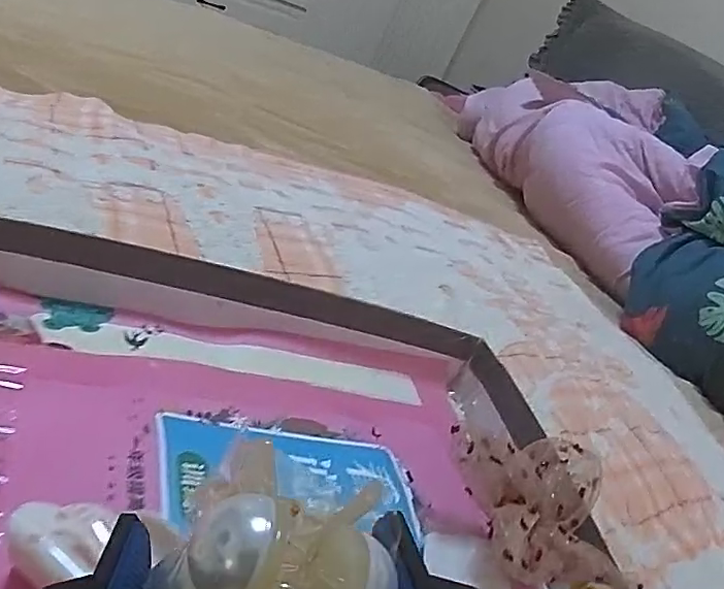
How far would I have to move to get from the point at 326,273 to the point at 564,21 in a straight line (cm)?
214.4 centimeters
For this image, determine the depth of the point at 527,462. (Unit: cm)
27.8 centimeters
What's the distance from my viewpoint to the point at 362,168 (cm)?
76.8 centimeters
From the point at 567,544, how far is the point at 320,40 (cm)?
276.3 centimeters
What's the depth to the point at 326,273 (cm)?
44.9 centimeters
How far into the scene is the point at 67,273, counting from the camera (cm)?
29.0 centimeters
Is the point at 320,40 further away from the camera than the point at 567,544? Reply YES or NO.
YES
